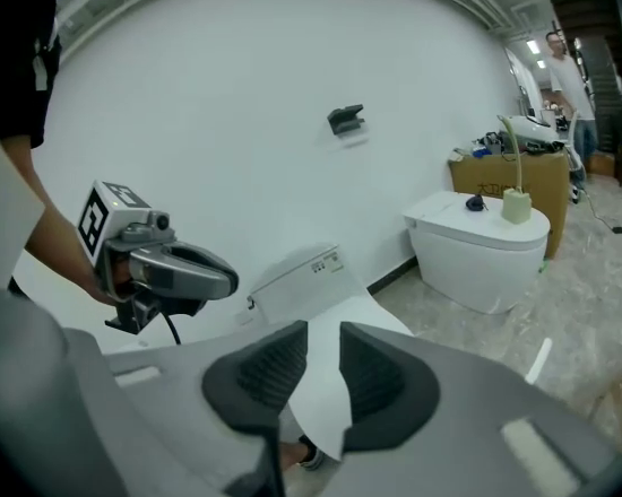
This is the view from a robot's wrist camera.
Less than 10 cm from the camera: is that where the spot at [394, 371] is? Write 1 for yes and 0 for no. 1
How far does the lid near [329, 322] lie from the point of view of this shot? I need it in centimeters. I'd estimate 57.4 cm.
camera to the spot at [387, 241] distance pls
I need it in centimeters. It's 103.9 cm away.
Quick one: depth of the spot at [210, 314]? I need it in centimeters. 89.0 cm, roughly.
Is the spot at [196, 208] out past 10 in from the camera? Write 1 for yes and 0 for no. 1
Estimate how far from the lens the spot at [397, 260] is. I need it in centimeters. Maybe 110.9 cm.
